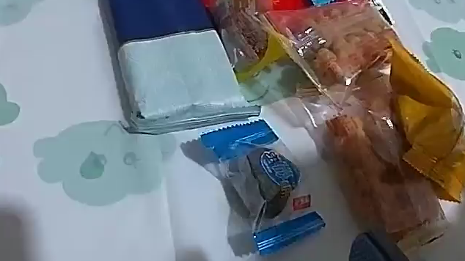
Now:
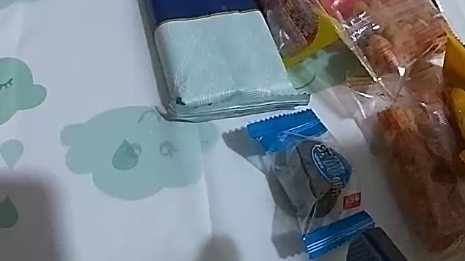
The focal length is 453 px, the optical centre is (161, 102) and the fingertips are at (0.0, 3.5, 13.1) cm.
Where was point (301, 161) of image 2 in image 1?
[250, 167]
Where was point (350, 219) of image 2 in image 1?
[301, 219]
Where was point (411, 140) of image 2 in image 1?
[359, 145]
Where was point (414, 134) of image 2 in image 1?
[361, 140]
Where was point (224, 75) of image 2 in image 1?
[181, 90]
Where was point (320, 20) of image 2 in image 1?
[269, 37]
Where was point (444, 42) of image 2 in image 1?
[391, 54]
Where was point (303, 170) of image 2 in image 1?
[253, 175]
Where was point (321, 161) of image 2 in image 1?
[270, 167]
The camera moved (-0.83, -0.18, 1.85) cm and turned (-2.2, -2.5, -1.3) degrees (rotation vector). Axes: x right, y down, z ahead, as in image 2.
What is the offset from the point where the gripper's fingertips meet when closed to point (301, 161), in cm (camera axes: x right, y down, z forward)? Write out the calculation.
Same point in image 1: (250, 167)
Lens distortion: too large to triangulate
Depth by eye ≈ 17.1 cm
Right of the camera ≈ 5.5 cm
Down from the camera ≈ 2.3 cm
From the fingertips = (right, down, depth) − fingertips = (5.5, 2.3, 17.1) − (0.0, 3.5, 13.1) = (5.5, -1.2, 4.0) cm
Would the fingertips close on that exact spot? no
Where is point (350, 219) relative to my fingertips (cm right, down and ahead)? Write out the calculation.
Same point in image 1: (301, 219)
Lens distortion: too large to triangulate
Depth by eye ≈ 17.2 cm
Right of the camera ≈ 7.9 cm
Down from the camera ≈ 4.8 cm
From the fingertips = (right, down, depth) − fingertips = (7.9, 4.8, 17.2) − (0.0, 3.5, 13.1) = (7.9, 1.3, 4.1) cm
Would the fingertips close on that exact spot? no
